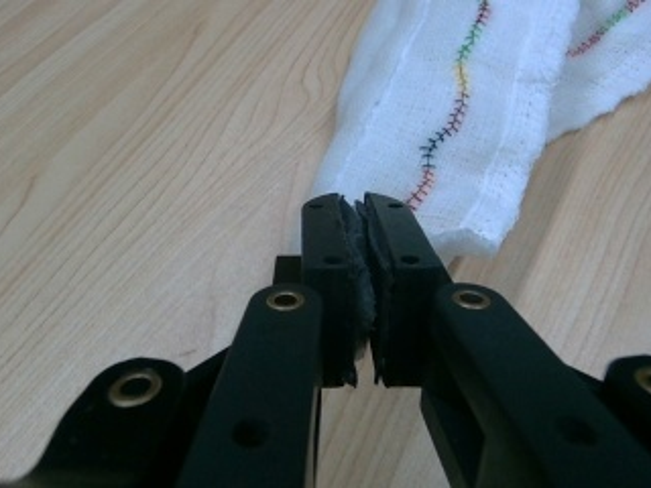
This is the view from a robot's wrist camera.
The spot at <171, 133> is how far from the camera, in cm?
That's 19.2 cm.
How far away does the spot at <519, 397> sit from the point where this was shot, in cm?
Approximately 5.5 cm.
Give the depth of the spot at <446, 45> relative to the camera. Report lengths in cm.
It's 14.2 cm away.
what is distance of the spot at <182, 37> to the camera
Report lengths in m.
It's roughly 0.223 m from the lens.
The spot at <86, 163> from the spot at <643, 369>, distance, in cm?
About 20.0 cm, straight-line.
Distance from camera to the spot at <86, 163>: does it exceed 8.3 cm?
yes
